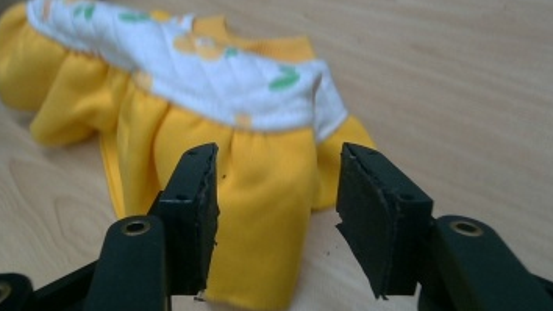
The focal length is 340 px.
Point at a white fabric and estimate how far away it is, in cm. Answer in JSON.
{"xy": [285, 103], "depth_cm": 14.9}
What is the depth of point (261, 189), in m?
0.13
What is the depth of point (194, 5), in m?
0.32
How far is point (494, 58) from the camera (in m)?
0.22
